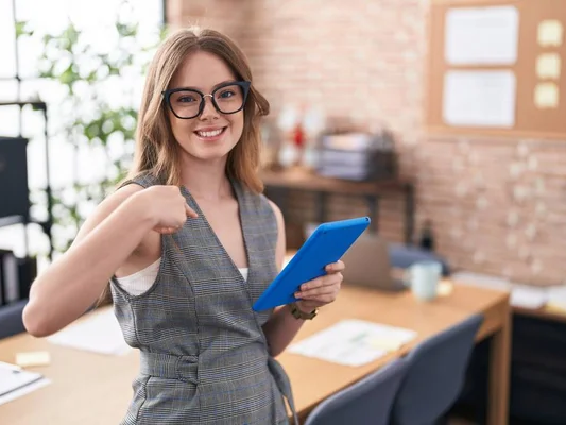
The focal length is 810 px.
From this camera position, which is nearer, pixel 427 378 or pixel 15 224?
pixel 427 378

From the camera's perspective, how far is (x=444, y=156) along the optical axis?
492cm

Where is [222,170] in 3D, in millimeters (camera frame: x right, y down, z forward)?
(-137, -95, 1825)

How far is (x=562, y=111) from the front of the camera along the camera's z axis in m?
4.40

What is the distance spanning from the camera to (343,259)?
11.0 feet

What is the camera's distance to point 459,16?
15.5 ft

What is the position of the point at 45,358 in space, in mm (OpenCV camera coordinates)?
(-720, 442, 2440)

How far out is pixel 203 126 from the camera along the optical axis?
165cm

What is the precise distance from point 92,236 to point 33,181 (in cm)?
327

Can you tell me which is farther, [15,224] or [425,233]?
[425,233]

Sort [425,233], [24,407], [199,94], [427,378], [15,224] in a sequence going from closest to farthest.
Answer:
[199,94] < [24,407] < [427,378] < [15,224] < [425,233]

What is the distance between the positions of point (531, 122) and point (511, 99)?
0.18m

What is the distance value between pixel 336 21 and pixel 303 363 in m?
3.22

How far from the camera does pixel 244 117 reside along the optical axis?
1.82 meters

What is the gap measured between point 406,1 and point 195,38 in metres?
3.51

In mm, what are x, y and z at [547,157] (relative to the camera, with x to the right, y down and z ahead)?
(1466, -303, 4509)

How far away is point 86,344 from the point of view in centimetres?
261

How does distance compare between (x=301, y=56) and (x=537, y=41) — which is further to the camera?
(x=301, y=56)

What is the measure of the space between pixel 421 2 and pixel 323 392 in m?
3.23

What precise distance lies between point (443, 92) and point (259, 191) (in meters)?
3.19

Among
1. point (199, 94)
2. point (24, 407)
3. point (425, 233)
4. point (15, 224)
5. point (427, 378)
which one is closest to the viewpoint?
point (199, 94)

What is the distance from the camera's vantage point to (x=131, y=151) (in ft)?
15.9

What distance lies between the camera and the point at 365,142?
4808 mm
